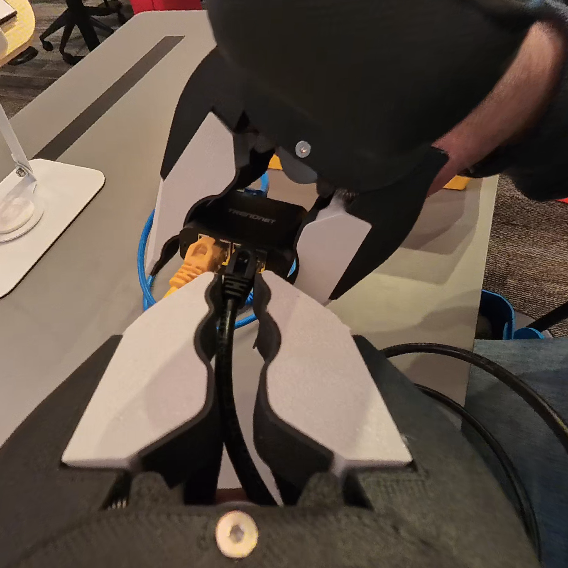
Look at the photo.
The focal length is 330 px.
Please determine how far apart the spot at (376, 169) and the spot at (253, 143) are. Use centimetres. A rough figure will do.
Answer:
About 5cm
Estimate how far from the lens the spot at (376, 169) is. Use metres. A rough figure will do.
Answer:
About 0.13m
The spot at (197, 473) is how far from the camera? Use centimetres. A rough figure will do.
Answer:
About 23cm
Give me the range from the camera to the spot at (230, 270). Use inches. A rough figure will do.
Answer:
About 5in
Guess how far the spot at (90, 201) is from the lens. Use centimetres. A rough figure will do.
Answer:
About 42cm
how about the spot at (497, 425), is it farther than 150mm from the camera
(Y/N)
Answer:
Y
